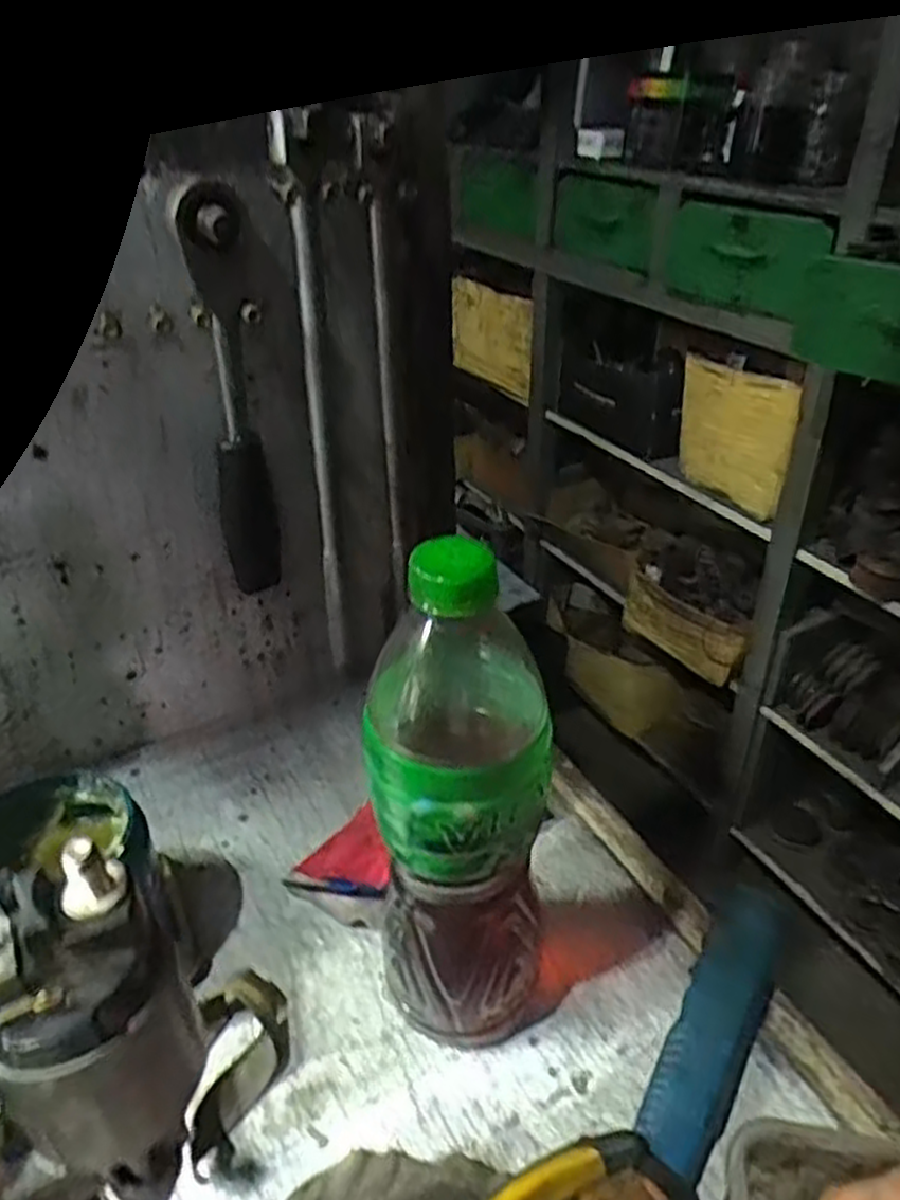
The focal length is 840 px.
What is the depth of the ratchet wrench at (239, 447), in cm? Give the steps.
Edge pixels: (203, 178), (253, 593)
True size parallel to the image plane: about 24.6 cm
Apparent size = sqrt((253 - 203)^2 + (593 - 178)^2) = 418 px
Distance = focal length * true size / apparent size = 840 * 24.6 / 418 = 49.4 cm
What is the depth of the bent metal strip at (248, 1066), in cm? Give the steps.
Edge pixels: (243, 971), (226, 1175)
True size parallel to the image plane: about 10.0 cm
Apparent size = sqrt((243 - 226)^2 + (1175 - 971)^2) = 205 px
Distance = focal length * true size / apparent size = 840 * 10.0 / 205 = 41.0 cm
